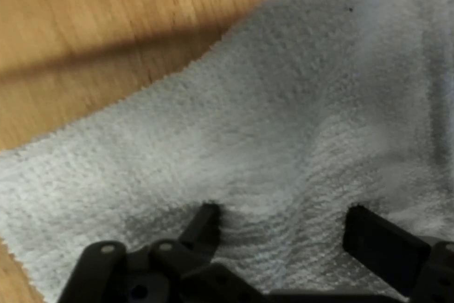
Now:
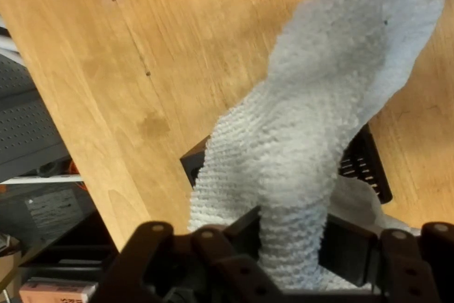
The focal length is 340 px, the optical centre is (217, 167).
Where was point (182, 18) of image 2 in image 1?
out of view
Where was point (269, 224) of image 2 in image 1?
moved
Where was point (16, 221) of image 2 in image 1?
out of view
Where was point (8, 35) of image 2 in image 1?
out of view
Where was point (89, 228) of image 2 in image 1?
out of view
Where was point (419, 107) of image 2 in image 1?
out of view
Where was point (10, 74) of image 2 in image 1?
out of view
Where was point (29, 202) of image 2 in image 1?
out of view
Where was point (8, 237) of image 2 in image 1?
out of view
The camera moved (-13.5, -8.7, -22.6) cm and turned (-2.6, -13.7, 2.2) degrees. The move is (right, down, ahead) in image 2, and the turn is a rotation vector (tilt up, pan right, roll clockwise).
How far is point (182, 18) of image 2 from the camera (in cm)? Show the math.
Match in image 1: out of view, so can't triangulate
Depth by eye: about 35.9 cm
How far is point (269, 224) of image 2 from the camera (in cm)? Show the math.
Match in image 1: it moved, so can't triangulate
Depth by eye: about 14.0 cm
